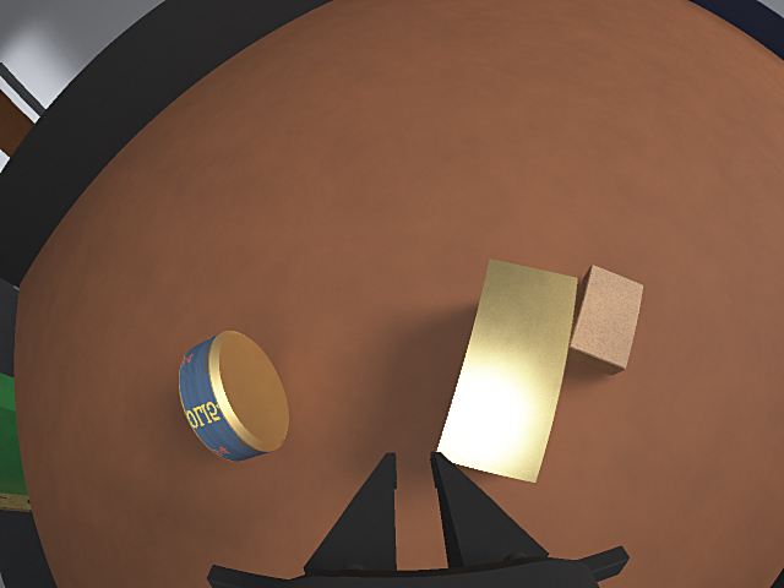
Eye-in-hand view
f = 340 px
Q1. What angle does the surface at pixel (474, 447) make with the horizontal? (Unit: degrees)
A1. about 0 degrees

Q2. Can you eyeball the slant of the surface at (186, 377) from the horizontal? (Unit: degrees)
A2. about 9 degrees

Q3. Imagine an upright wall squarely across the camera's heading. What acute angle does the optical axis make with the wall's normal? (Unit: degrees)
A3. about 64 degrees

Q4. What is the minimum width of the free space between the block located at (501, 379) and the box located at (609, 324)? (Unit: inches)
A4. about 0.4 in

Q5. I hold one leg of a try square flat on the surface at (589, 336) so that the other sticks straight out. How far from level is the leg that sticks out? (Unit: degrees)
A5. about 90 degrees

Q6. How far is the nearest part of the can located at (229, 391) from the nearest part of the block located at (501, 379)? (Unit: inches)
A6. about 4.0 in

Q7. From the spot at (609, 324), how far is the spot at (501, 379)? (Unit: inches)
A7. about 3.8 in

